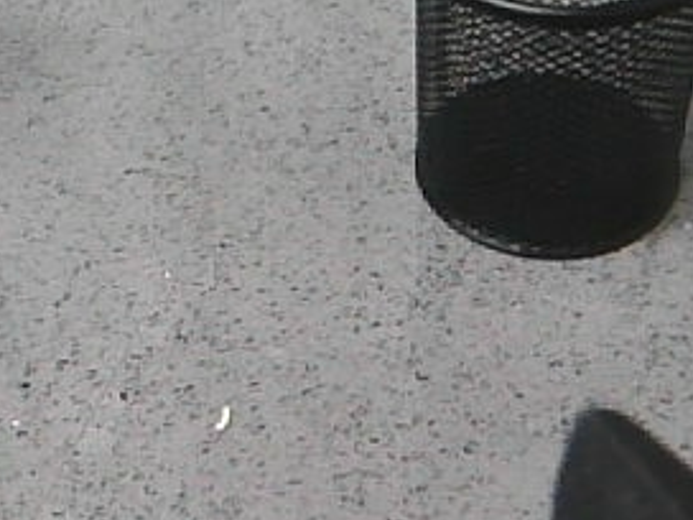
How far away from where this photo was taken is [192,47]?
0.447 metres

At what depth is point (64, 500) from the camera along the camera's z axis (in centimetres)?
32.7

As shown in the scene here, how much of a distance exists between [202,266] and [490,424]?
0.100 m

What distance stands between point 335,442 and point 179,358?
0.053 metres

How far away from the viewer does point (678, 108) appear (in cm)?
35.5

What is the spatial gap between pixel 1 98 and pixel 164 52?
6.0 cm

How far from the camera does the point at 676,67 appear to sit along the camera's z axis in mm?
334

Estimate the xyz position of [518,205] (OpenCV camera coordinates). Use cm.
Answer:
(5.0, -1.6, 36.8)

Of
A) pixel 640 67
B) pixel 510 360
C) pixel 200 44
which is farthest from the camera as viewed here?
pixel 200 44

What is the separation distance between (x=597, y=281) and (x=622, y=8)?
0.094 m

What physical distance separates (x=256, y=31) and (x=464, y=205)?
0.121m

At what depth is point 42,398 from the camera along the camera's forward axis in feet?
1.144

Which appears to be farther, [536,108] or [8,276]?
[8,276]

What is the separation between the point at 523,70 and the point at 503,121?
0.023 metres

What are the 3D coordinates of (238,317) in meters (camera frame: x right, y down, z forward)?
(-0.032, 0.017, 0.365)

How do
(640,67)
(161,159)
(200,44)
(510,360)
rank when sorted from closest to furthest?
(640,67) → (510,360) → (161,159) → (200,44)

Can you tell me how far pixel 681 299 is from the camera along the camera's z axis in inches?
14.29

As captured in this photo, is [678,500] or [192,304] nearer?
[678,500]

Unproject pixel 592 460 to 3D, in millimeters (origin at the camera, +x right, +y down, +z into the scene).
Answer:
(20, 16, 105)

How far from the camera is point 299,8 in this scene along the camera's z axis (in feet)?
1.502

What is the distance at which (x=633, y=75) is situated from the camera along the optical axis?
326mm

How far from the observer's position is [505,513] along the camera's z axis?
32.1 centimetres

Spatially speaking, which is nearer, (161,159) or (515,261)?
(515,261)
